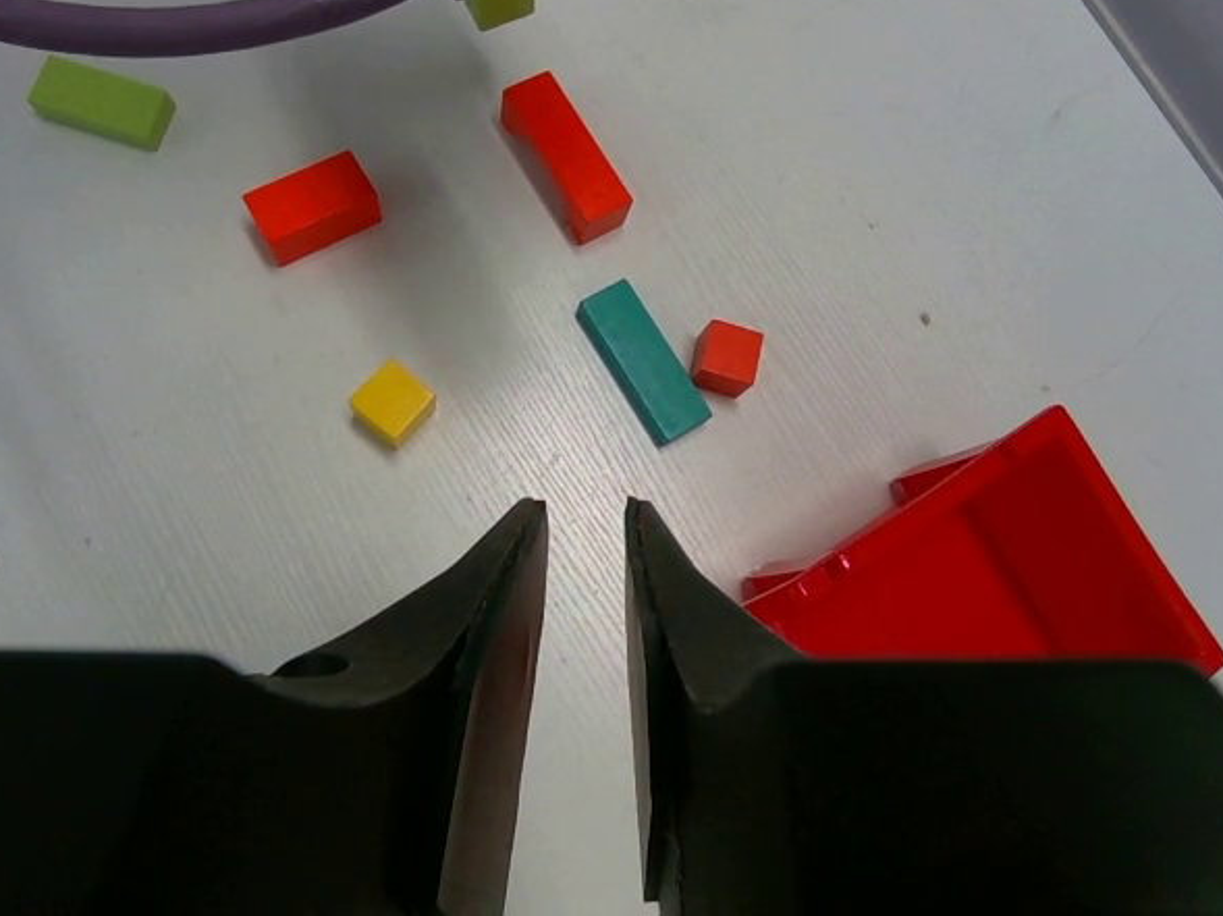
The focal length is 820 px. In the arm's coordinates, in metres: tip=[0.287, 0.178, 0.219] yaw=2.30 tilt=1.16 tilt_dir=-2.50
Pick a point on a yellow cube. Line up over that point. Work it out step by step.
Yellow cube: pixel (395, 401)
Spot straight below the gripper: (510, 592)
Gap right in the image ≈ -0.050 m
Gap up in the image ≈ 0.073 m
Image right, in the arm's axes = (cos(yaw), sin(yaw)) = (cos(2.30), sin(2.30)) = (-0.666, 0.746)
Image up, in the arm's axes = (-sin(yaw), cos(yaw)) = (-0.746, -0.666)
Move = gap right × image right + gap up × image up = -0.050 × (-0.666, 0.746) + 0.073 × (-0.746, -0.666) = (-0.021, -0.086) m
Goal = tip + move = (0.287, 0.178) + (-0.021, -0.086) = (0.266, 0.092) m
Length of the move = √((-0.021)² + (-0.086)²) = 0.089 m
Lined up before the move (within 0.02 m)? 0.089 ≥ 0.02, so no
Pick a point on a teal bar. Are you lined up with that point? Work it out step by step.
Teal bar: pixel (615, 322)
Spot straight below the gripper: (510, 592)
Gap right in the image ≈ 0.041 m
Gap up in the image ≈ 0.118 m
Image right, in the arm's axes = (cos(yaw), sin(yaw)) = (cos(2.30), sin(2.30)) = (-0.666, 0.746)
Image up, in the arm's axes = (-sin(yaw), cos(yaw)) = (-0.746, -0.666)
Move = gap right × image right + gap up × image up = 0.041 × (-0.666, 0.746) + 0.118 × (-0.746, -0.666) = (-0.115, -0.048) m
Goal = tip + move = (0.287, 0.178) + (-0.115, -0.048) = (0.172, 0.130) m
Length of the move = √((-0.115)² + (-0.048)²) = 0.125 m
Lined up (within 0.02 m)? 0.125 ≥ 0.02, so no
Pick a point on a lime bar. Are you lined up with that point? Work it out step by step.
Lime bar: pixel (104, 104)
Spot straight below the gripper: (510, 592)
Gap right in the image ≈ -0.183 m
Gap up in the image ≈ 0.201 m
Image right, in the arm's axes = (cos(yaw), sin(yaw)) = (cos(2.30), sin(2.30)) = (-0.666, 0.746)
Image up, in the arm's axes = (-sin(yaw), cos(yaw)) = (-0.746, -0.666)
Move = gap right × image right + gap up × image up = -0.183 × (-0.666, 0.746) + 0.201 × (-0.746, -0.666) = (-0.028, -0.270) m
Goal = tip + move = (0.287, 0.178) + (-0.028, -0.270) = (0.259, -0.092) m
Length of the move = √((-0.028)² + (-0.270)²) = 0.271 m
Lined up (within 0.02 m)? 0.271 ≥ 0.02, so no
